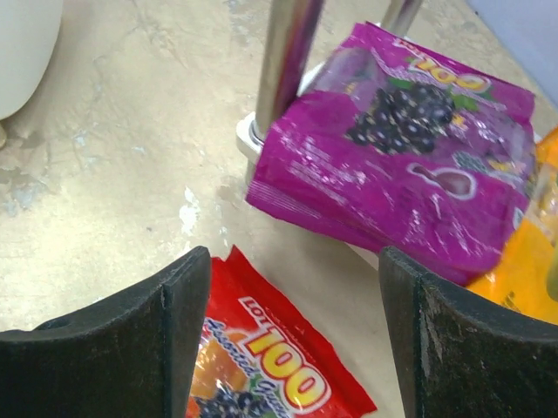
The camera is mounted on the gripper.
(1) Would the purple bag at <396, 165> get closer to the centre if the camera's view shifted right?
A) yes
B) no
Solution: A
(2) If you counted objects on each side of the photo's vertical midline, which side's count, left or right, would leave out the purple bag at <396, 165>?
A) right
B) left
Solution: B
